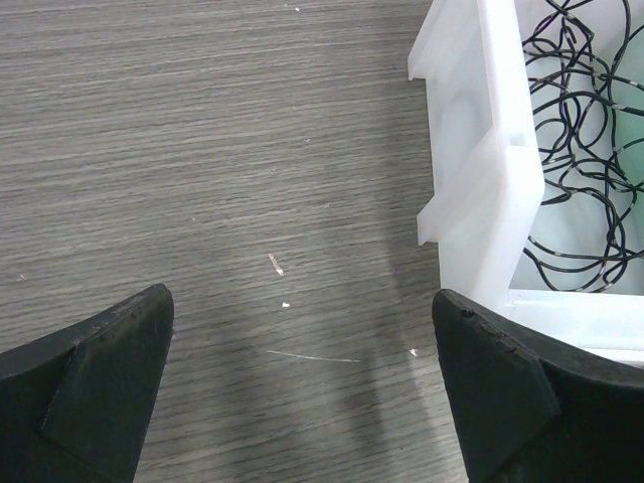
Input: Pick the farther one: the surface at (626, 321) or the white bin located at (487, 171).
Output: surface at (626, 321)
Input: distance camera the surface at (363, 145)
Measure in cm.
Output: 21.0
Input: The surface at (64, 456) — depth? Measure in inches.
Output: 3.2
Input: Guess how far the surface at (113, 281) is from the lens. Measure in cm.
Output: 17.2
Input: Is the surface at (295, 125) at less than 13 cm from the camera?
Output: No.
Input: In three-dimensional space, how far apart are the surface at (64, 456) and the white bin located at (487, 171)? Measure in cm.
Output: 12.5
